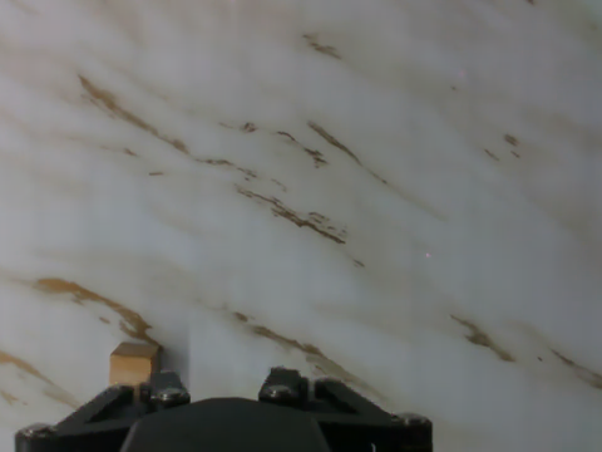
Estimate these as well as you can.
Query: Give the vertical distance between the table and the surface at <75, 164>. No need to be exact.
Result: Measured up from the table, the surface at <75, 164> is at 0 centimeters.
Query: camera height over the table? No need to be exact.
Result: The lens's height over the table is 42 centimeters.
